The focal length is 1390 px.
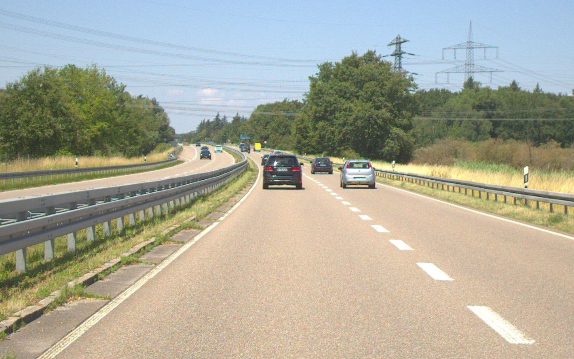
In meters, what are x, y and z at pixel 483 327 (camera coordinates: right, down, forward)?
(1.75, 1.31, 12.35)

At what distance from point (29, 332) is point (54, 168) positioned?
64759 mm

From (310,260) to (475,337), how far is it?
8414 mm

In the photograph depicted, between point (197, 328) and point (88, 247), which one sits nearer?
point (197, 328)

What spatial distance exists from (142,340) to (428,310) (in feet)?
11.4

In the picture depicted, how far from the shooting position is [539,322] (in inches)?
502

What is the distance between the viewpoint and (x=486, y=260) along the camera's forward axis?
20.3 meters

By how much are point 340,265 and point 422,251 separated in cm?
328

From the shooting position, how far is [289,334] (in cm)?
1177

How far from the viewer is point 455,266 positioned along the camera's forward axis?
19197 millimetres

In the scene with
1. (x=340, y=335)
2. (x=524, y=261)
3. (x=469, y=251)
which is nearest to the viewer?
(x=340, y=335)

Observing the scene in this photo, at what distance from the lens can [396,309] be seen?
45.2 feet

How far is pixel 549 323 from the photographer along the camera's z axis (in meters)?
12.8

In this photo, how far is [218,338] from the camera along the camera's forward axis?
1149 cm

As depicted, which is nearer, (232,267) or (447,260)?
(232,267)

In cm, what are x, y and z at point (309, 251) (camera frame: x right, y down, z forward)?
(35, 112, 2184)

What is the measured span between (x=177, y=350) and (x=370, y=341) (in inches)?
65.1

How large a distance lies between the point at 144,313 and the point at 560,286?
18.0 ft

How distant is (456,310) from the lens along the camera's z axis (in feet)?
44.8

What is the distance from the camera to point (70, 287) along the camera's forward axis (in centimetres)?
1473

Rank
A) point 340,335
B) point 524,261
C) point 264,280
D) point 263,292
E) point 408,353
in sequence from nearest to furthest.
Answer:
1. point 408,353
2. point 340,335
3. point 263,292
4. point 264,280
5. point 524,261

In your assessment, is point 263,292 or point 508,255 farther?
point 508,255

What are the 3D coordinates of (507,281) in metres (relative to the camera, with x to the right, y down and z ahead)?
(2.71, 1.24, 17.00)
